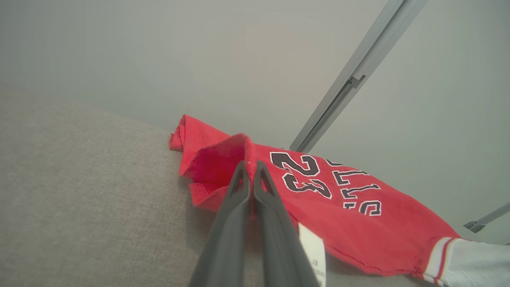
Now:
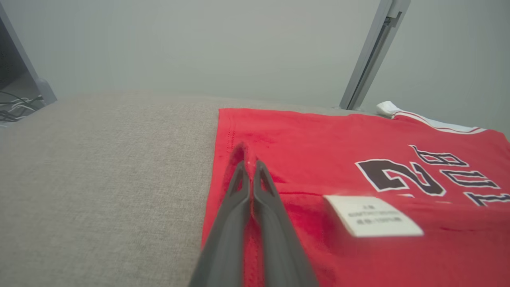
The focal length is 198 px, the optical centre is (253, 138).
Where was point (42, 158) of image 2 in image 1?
out of view
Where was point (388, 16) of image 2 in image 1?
[352, 76]
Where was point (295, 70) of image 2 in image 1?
[248, 104]
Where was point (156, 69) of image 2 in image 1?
[69, 57]
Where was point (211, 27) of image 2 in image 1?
[156, 27]
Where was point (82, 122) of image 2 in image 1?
out of view
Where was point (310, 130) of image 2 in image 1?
hidden
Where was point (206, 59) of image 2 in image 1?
[141, 64]
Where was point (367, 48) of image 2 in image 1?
[326, 101]
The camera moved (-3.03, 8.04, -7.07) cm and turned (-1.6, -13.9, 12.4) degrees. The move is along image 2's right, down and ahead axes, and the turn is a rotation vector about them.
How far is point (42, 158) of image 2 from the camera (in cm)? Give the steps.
Match in image 1: out of view, so can't triangulate
Estimated depth ≈ 17.8 cm
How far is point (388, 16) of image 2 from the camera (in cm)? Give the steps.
Match in image 1: (352, 76)
Lens distortion: too large to triangulate
Estimated depth ≈ 45.5 cm
